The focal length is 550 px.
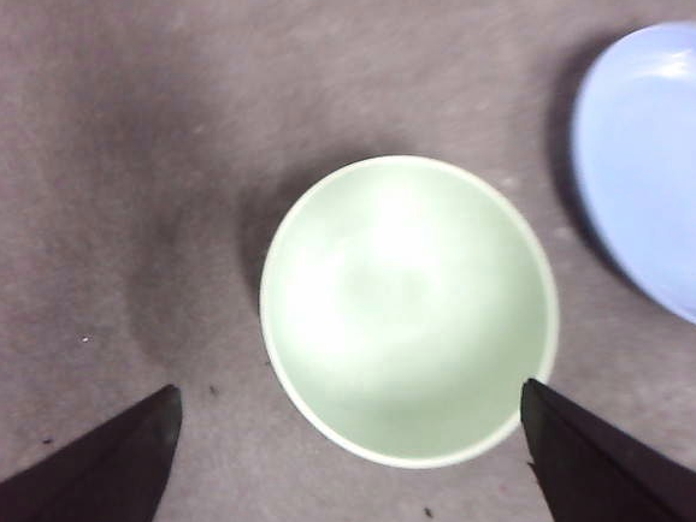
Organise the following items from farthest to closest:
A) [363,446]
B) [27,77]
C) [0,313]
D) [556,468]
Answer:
[27,77]
[0,313]
[363,446]
[556,468]

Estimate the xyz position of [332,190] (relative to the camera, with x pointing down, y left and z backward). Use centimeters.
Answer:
(-3.2, 0.7, -25.1)

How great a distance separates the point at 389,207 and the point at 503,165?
0.094 metres

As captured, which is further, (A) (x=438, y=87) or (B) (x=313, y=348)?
(A) (x=438, y=87)

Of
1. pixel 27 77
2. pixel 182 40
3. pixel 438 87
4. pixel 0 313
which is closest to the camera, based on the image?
pixel 0 313

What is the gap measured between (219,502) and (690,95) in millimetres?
384

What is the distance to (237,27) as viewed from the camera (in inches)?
12.19

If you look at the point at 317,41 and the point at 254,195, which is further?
the point at 317,41

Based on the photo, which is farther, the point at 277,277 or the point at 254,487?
the point at 254,487

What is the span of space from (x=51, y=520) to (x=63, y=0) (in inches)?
11.57

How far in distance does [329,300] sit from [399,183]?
0.070m

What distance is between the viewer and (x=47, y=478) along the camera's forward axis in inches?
3.30

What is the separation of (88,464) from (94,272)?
19.9cm

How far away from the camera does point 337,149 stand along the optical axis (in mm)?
309

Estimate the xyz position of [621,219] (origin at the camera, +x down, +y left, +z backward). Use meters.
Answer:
(-0.025, -0.168, -0.335)

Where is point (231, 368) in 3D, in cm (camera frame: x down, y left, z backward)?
(5.4, 5.8, -27.3)

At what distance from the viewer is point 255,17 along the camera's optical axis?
0.313m

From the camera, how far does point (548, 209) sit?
13.09 inches

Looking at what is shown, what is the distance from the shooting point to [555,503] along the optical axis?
104 millimetres

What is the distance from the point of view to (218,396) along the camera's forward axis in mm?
269

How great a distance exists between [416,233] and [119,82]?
0.174 m

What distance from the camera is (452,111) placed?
0.331 m

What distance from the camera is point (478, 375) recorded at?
0.269m
